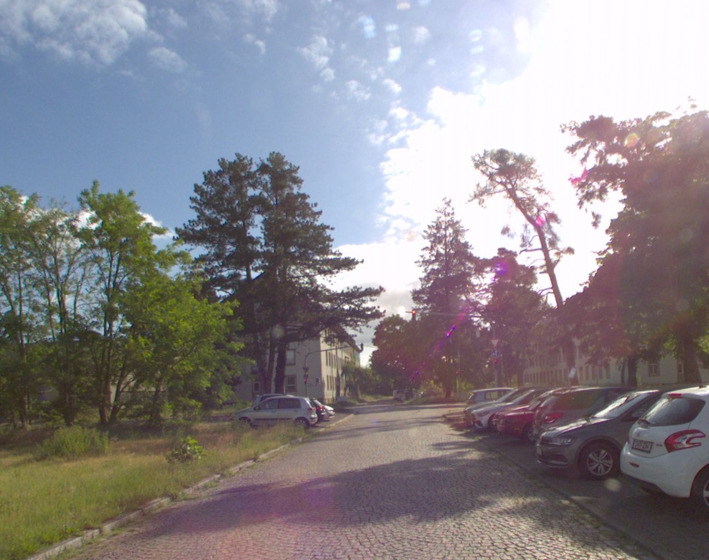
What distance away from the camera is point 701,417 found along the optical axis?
5.71 m

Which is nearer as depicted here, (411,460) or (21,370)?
(411,460)

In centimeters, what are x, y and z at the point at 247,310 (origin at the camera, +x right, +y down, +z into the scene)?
(-825, 247, 4441)

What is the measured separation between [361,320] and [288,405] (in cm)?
2267

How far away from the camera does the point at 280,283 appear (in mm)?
41555

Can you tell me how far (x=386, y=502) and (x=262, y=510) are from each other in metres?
1.66

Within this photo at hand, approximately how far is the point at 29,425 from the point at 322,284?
93.6 ft

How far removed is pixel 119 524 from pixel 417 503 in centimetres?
388

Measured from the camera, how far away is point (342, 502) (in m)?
7.01

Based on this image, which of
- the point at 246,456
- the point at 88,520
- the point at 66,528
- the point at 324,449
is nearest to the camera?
the point at 66,528

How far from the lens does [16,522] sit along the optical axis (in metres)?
6.20

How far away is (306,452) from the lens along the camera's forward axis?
563 inches

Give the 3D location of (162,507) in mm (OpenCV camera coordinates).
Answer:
(-2880, 3355, 8023)

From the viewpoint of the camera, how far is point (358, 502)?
699 centimetres

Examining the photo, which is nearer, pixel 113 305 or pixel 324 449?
pixel 324 449

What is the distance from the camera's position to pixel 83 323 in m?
22.5

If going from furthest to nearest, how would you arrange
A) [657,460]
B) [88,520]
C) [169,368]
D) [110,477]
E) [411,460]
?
1. [169,368]
2. [411,460]
3. [110,477]
4. [88,520]
5. [657,460]

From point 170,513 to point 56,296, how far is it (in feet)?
59.7

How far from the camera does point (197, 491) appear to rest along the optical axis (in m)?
9.28

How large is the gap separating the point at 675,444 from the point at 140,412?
20.6 meters

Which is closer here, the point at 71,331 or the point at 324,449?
the point at 324,449

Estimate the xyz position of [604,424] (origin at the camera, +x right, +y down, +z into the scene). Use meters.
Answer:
(4.10, 2.29, 8.37)

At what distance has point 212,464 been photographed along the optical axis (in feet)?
36.1
